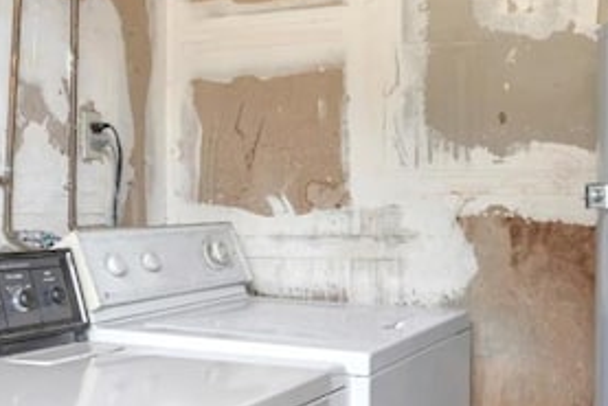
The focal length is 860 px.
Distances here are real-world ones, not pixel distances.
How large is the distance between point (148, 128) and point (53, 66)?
1.31 ft

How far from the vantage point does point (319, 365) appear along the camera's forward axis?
1.37 m

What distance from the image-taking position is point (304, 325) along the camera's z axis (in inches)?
66.3

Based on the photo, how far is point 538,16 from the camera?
1.95 metres

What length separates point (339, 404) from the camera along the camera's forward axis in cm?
136

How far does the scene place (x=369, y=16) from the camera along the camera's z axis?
2113 mm

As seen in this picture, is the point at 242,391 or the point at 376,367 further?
the point at 376,367

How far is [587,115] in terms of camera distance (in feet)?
6.25

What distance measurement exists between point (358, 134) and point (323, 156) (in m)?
0.11

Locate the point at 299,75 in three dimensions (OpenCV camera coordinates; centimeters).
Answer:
(-1, -32, 219)

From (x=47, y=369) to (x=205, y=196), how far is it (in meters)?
1.02

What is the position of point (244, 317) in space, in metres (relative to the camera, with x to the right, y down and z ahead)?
(-0.13, 0.24, 1.82)

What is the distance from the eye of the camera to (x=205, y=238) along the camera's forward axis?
2.08 meters

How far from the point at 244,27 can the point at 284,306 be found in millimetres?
753

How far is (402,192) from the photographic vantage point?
208 cm

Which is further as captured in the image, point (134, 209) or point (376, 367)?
point (134, 209)

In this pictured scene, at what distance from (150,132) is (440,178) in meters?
0.78

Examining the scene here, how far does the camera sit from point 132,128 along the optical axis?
2.22m

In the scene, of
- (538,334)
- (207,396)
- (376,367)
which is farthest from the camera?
(538,334)

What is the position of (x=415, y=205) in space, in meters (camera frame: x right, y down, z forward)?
(0.26, 0.00, 2.06)

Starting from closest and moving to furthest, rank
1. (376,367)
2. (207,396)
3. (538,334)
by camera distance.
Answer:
1. (207,396)
2. (376,367)
3. (538,334)

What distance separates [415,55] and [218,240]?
65 cm
